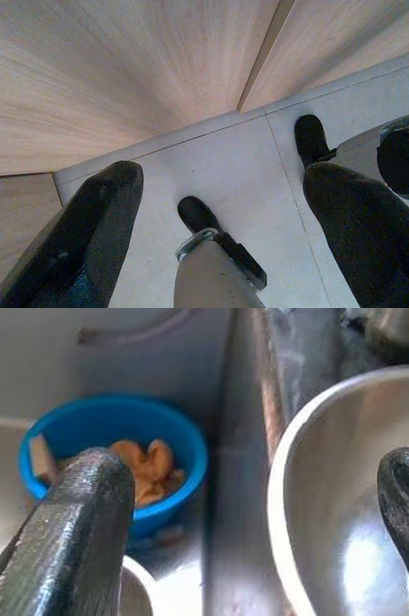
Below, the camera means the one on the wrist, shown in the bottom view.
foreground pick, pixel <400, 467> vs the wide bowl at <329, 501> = Pixel <400, 467>
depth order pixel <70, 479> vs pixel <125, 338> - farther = Pixel <125, 338>
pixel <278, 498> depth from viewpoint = 0.133 m
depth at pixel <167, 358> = 0.473 m
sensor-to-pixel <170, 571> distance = 0.423 m
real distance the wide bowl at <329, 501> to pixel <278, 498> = 0.036 m
